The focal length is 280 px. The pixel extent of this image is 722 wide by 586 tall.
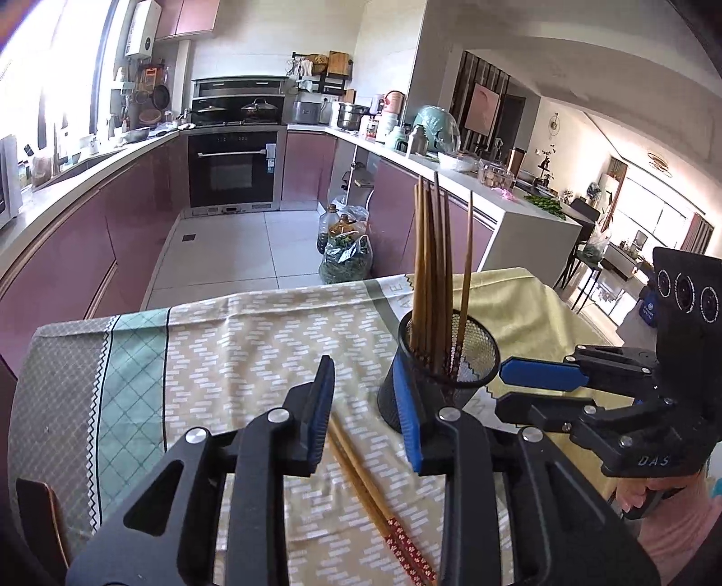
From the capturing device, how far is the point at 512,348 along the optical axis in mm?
356

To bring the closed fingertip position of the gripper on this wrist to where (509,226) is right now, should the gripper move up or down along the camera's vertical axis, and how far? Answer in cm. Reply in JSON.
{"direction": "up", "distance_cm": 22.6}

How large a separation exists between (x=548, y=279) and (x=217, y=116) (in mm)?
2567

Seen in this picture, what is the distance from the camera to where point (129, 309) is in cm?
90.2

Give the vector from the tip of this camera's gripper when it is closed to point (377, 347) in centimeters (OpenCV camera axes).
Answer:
(1.8, 3.1, 19.2)

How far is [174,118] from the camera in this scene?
1713mm

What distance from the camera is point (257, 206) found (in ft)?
7.410

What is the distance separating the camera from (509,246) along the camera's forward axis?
765 millimetres

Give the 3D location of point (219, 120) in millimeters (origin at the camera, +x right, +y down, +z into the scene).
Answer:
(-1197, -1436, 1762)

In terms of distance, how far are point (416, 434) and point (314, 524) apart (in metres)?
0.168

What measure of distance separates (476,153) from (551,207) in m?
2.689

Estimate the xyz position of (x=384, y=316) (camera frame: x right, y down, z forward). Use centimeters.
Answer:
(2.8, 3.2, 36.8)

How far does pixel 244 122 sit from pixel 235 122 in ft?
0.265

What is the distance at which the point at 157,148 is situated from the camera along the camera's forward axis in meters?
1.232

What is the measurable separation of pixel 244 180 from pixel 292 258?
0.942m

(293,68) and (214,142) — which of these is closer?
(214,142)

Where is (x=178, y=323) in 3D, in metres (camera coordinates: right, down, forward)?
(-0.220, 0.038, 0.276)

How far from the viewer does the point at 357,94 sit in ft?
7.046

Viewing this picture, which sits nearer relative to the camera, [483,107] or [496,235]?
[496,235]

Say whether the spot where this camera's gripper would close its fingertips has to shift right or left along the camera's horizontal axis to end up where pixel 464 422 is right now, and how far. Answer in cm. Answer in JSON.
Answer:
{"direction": "right", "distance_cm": 3.0}

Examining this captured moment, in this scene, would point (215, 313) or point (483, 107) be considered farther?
point (483, 107)

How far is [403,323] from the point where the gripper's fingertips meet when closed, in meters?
0.096

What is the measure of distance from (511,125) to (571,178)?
2134mm

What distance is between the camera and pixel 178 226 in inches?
74.55

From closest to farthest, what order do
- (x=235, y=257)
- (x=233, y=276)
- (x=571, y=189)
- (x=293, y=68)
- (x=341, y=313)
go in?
(x=341, y=313), (x=233, y=276), (x=235, y=257), (x=293, y=68), (x=571, y=189)

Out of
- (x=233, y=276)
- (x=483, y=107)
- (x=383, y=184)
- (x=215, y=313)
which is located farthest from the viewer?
(x=483, y=107)

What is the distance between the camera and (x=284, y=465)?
0.209ft
